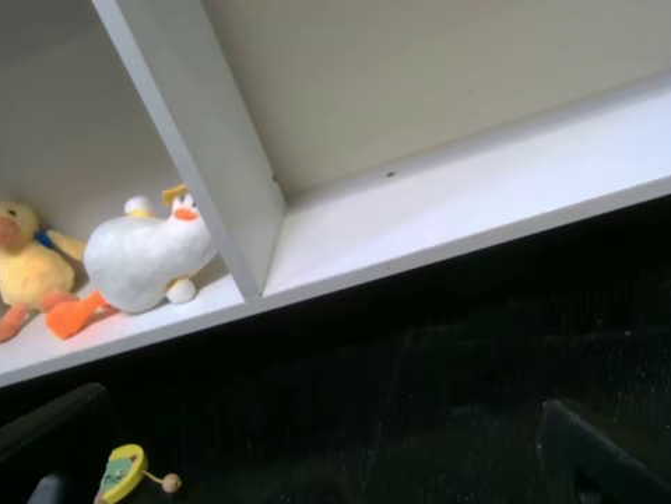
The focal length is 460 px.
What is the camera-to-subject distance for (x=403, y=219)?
351mm

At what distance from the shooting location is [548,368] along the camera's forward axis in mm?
295

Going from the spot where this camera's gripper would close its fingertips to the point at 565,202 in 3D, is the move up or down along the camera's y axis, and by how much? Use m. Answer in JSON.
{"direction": "up", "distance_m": 0.063}

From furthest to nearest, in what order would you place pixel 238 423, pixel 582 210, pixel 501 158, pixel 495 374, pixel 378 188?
pixel 378 188 > pixel 501 158 > pixel 238 423 > pixel 495 374 > pixel 582 210

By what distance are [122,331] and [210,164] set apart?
5.89 inches

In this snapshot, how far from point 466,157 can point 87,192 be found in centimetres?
36.6

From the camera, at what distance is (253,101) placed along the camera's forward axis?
0.45 meters

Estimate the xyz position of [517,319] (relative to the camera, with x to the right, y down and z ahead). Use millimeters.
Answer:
(135, 50, 340)

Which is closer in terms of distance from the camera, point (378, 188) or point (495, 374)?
point (495, 374)

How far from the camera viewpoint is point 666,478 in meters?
0.07

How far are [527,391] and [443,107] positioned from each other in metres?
0.29

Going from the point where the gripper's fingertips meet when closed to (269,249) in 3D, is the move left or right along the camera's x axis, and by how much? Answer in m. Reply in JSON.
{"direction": "left", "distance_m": 0.053}

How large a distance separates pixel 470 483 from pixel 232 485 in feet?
0.51

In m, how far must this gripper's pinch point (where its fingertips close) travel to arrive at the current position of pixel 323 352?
0.29

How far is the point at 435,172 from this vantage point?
1.345ft

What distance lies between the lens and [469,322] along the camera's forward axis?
1.164ft

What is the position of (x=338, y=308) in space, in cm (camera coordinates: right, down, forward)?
(0.3, 5.3, 43.0)

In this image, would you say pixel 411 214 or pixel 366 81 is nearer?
pixel 411 214

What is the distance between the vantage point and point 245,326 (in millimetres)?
462

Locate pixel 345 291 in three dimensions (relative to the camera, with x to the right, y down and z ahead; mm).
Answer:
(10, 38, 437)

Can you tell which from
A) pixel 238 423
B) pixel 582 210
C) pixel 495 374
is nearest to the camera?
pixel 582 210

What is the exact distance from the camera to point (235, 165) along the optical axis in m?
0.35

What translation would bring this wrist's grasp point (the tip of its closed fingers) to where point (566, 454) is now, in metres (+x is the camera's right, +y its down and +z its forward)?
(0.045, 0.007, -0.011)

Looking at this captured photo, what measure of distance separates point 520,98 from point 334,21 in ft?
0.64

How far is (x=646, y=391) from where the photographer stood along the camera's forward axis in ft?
0.85

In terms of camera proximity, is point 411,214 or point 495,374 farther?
point 411,214

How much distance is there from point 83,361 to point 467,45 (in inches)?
16.88
